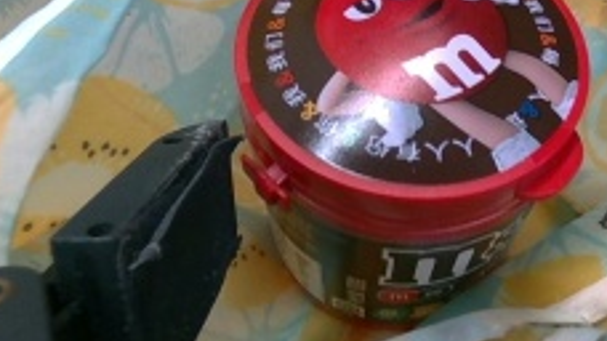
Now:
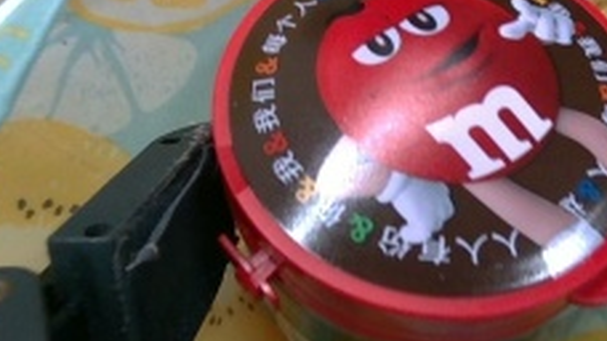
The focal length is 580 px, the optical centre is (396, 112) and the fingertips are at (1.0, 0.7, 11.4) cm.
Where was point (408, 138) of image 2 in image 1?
[387, 72]
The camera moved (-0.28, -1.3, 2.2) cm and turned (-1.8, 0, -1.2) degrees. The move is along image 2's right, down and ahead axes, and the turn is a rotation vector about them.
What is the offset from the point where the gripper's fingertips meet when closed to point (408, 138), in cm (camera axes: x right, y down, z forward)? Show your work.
Match in image 1: (387, 72)
Lens distortion: small
With the camera's turn undone = (387, 72) rotated by (1.8, 0, 1.2) degrees = (388, 53)
Parallax in y = 53 - 138 = -85 px
Pixels from centre = 53 - 112 = -59 px
Depth = (focal length × move down - pixels from centre × move ahead) / parallax = (580 × (-1.3) - (-59) × 2.2) / (-85) = (-754 - (-129.8)) / (-85) = -624.2 / (-85) = 7.3 cm
Right of the camera = (x - centre x) × depth / focal length = (408 - 396) × 7.3 / 580 = 0.2 cm
Down from the camera = (y - centre y) × depth / focal length = (138 - 112) × 7.3 / 580 = 0.3 cm
From the fingertips = (right, down, depth) - fingertips = (0.2, 0.3, 7.3) - (1.0, 0.7, 11.4) = (-0.8, -0.4, -4.1) cm
Is that point where the fingertips would close? maybe
